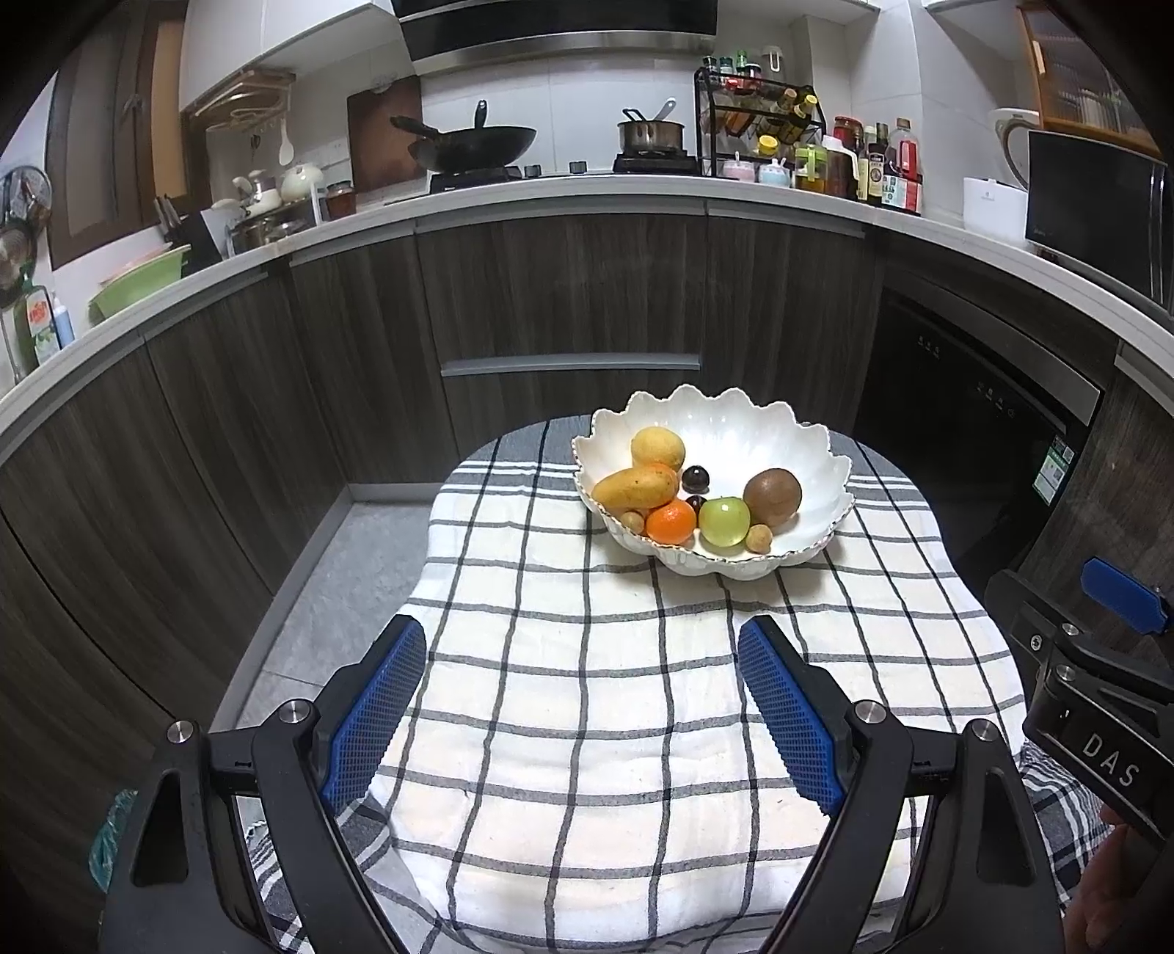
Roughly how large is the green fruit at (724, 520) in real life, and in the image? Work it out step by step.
Real size ≈ 4.4 cm
Edge pixels: (724, 497), (724, 547)
Size in the image = 547 - 497 = 50 px
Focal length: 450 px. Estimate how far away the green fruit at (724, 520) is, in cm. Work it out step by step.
Depth = focal length · real size / size in the image = 450 · 4.4 / 50 = 39.6 cm
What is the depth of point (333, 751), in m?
0.06
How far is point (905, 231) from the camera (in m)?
0.56
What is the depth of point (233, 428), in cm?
72.6
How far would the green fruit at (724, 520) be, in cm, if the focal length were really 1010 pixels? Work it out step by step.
Depth = focal length · real size / size in the image = 1010 · 4.4 / 50 = 88.9 cm
